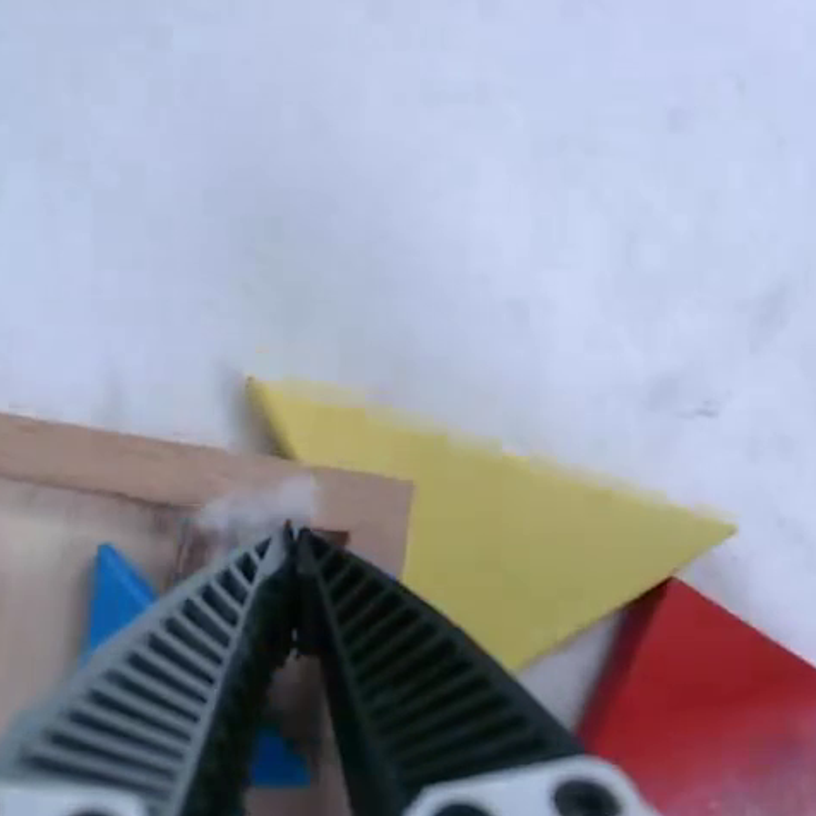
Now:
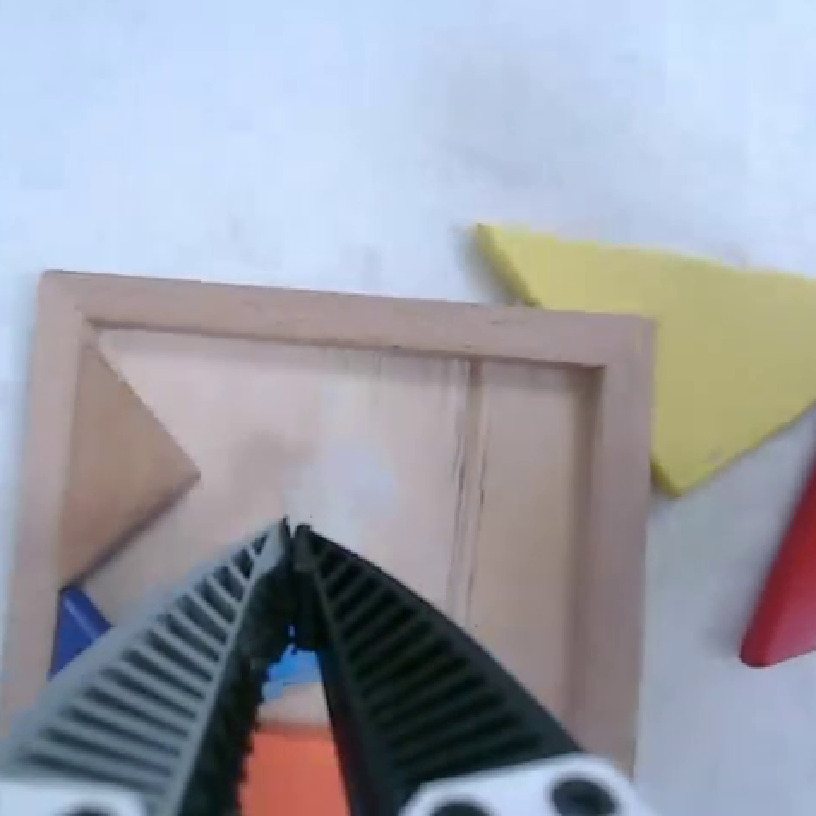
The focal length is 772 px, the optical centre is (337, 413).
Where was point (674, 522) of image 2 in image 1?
hidden
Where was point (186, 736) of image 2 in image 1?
on the gripper
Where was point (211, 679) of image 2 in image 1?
on the gripper
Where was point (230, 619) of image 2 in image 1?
on the gripper
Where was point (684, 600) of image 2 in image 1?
out of view
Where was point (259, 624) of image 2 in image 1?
on the gripper
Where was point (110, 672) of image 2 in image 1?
on the gripper
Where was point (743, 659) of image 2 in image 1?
out of view
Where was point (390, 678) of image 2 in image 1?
on the gripper
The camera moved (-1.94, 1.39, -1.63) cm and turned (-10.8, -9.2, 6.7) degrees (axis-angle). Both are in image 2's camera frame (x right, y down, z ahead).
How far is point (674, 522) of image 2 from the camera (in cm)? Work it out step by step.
In image 1: hidden, so can't triangulate
Estimated depth: about 16.4 cm
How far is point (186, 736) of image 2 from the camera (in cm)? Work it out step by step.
In image 1: it moves with the camera, so can't triangulate
Estimated depth: about 8.5 cm
